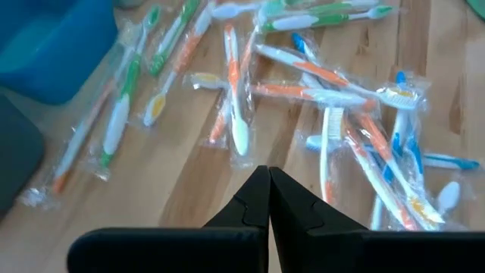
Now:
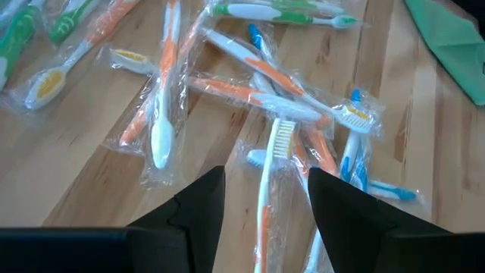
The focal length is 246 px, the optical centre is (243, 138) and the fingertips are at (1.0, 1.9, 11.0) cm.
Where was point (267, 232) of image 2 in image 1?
[331, 199]
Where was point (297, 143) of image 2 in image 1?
[348, 126]
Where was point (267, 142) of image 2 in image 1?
[321, 127]
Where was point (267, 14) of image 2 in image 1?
[306, 22]
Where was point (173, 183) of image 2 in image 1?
[252, 165]
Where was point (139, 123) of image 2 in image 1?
[221, 125]
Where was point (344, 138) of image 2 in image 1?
[392, 117]
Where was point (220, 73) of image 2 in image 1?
[274, 78]
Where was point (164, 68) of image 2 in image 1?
[233, 82]
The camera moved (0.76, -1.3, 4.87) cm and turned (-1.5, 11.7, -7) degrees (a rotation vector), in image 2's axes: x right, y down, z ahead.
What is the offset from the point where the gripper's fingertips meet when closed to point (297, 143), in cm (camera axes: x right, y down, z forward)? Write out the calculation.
In image 1: (348, 126)
Lens distortion: small, but the parallax is too slight for a reliable depth
Depth ≈ 20.0 cm
Right of the camera = (x - centre x) · depth / focal length = (297 - 243) · 20.0 / 246 = 4.4 cm
Down from the camera = (y - centre y) · depth / focal length = (143 - 138) · 20.0 / 246 = 0.4 cm
Offset = (right, down, depth) - fingertips = (4.4, 0.4, 20.0) - (1.0, 1.9, 11.0) = (3.4, -1.5, 9.0) cm
If I closed now, would that point be between the fingertips? no
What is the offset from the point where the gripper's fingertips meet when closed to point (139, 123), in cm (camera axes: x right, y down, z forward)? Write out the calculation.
In image 1: (221, 125)
Lens distortion: small
Without the rotation = (221, 125) rotated by (1.5, -11.7, 7) degrees = (171, 112)
Disparity in x = 171 - 139 = 32 px
Pixels from centre = 171 - 243 = -72 px
Depth = (focal length · move right - pixels from centre · move ahead) / disparity = (246 · 0.76 - (-72) · 4.87) / 32 = (186.96 - (-350.64)) / 32 = 537.6 / 32 = 16.8 cm
Right of the camera = (x - centre x) · depth / focal length = (139 - 243) · 16.8 / 246 = -7.1 cm
Down from the camera = (y - centre y) · depth / focal length = (123 - 138) · 16.8 / 246 = -1.0 cm
Offset = (right, down, depth) - fingertips = (-7.1, -1.0, 16.8) - (1.0, 1.9, 11.0) = (-8.1, -2.9, 5.8) cm
If I closed now, would that point be between the fingertips? no
